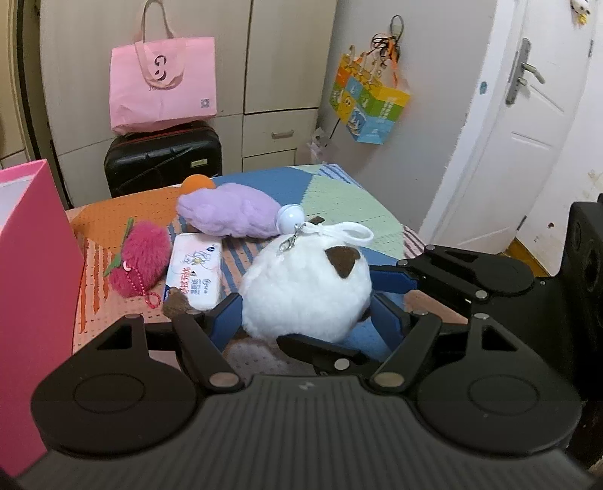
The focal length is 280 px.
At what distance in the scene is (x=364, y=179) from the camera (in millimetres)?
995

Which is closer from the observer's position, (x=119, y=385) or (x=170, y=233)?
(x=119, y=385)

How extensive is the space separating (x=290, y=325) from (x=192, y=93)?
2.456 ft

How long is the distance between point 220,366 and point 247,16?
3.241 feet

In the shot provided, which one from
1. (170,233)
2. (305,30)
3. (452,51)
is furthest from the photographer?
(305,30)

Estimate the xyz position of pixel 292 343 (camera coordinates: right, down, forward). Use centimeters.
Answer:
(-0.7, 5.9, 14.3)

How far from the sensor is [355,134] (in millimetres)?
793

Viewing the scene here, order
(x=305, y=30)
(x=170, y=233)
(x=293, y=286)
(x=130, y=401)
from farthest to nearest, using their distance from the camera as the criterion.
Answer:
(x=305, y=30), (x=170, y=233), (x=293, y=286), (x=130, y=401)

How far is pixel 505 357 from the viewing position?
5.7 cm

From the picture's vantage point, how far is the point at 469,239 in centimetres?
100.3

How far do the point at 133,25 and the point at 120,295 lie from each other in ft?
2.660

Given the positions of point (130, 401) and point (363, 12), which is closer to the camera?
point (130, 401)

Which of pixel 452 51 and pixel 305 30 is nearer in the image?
pixel 452 51

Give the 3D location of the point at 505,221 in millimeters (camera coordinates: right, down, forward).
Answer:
(951, -54, 1083)

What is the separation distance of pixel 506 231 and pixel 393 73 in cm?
101.5

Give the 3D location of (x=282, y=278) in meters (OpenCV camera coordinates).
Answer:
(-0.012, 0.024, 0.151)

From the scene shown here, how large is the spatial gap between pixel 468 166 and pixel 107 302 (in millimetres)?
848

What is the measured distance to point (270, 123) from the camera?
1.044 metres

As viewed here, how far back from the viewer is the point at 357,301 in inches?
5.87

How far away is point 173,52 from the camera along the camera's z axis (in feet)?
1.986

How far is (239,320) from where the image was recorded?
14.0cm

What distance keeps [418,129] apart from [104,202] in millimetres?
758

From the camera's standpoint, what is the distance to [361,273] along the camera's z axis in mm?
156
